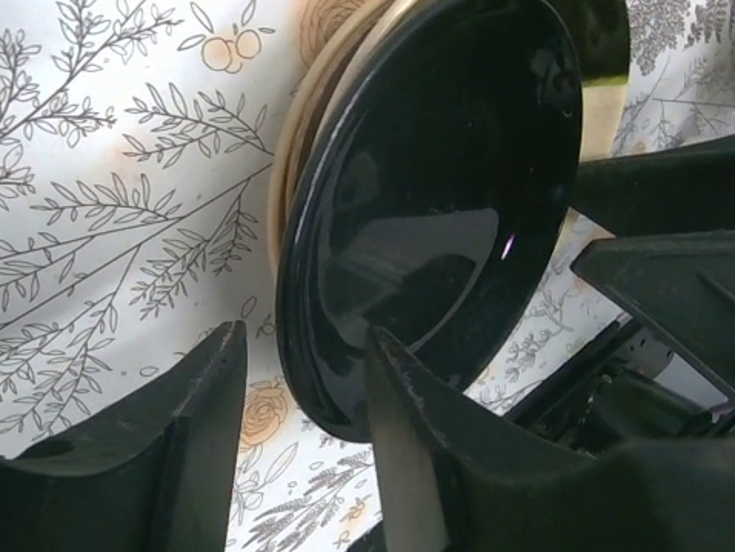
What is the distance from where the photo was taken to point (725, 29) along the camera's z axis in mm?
354

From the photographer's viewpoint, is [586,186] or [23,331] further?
[586,186]

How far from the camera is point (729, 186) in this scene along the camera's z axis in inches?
9.65

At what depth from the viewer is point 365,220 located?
19.8cm

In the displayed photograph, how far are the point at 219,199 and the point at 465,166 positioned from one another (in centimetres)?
8.9

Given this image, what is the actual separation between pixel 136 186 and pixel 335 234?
2.46 inches

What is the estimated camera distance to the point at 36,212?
151 mm

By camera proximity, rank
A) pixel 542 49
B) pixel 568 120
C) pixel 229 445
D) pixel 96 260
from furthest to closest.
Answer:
pixel 568 120
pixel 542 49
pixel 96 260
pixel 229 445

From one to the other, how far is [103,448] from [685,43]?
0.357 meters

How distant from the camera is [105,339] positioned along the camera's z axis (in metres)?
0.177

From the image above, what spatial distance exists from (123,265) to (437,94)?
0.363 ft

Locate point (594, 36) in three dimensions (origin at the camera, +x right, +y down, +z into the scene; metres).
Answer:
(0.077, -0.082, 0.210)

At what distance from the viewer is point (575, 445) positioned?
1.341ft

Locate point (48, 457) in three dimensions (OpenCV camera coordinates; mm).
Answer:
(-37, 21, 66)

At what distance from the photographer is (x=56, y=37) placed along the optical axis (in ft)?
0.455

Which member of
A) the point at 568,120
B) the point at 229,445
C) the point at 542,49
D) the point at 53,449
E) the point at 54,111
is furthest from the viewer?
the point at 568,120

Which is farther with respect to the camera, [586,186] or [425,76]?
[586,186]

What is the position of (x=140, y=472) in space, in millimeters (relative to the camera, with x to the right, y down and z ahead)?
(-24, 21, 62)

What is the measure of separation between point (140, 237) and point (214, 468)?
9.1cm

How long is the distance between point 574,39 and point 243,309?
0.145 metres

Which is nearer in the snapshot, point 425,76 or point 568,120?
point 425,76

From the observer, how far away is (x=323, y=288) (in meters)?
0.195

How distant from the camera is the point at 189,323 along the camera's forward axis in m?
0.194
